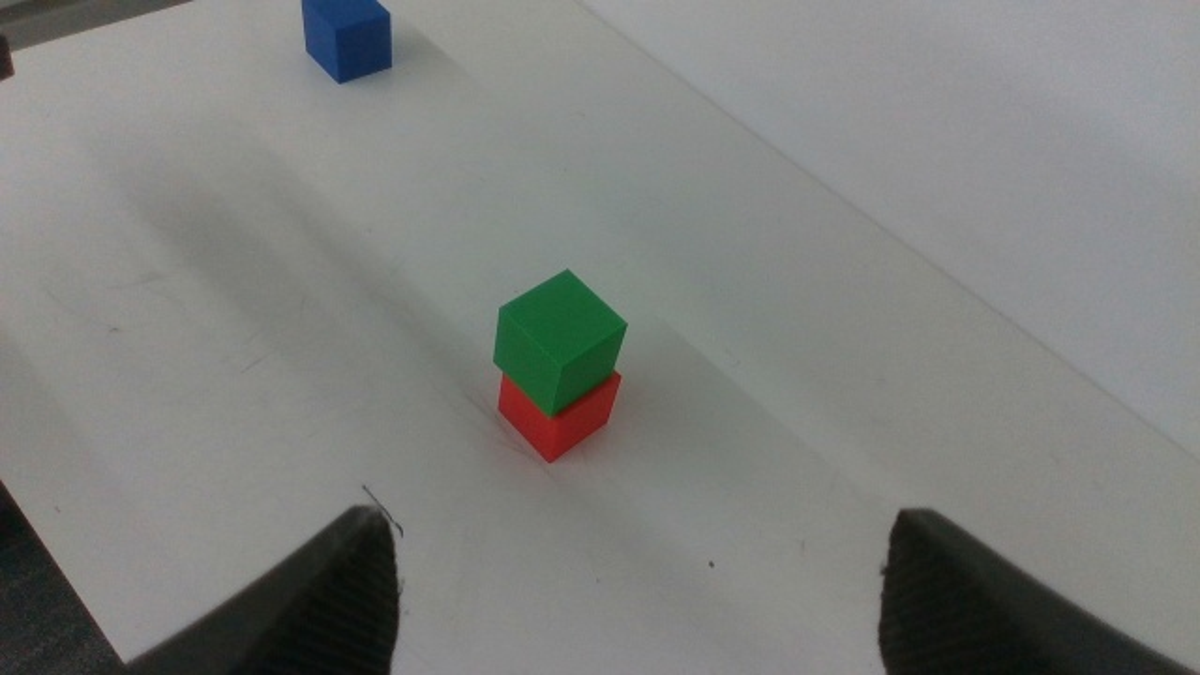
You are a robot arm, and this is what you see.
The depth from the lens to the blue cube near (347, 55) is 678 mm.
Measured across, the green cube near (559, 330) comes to 68 mm.
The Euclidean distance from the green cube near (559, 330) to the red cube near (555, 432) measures 68 mm.
